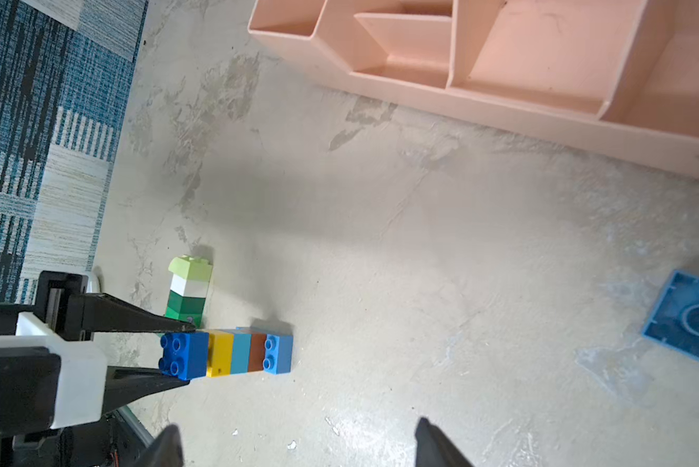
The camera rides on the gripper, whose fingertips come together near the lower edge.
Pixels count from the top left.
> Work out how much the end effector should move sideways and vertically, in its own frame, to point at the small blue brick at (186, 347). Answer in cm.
left: 8.5 centimetres, down: 9.0 centimetres
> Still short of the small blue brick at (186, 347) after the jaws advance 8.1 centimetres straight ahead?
yes
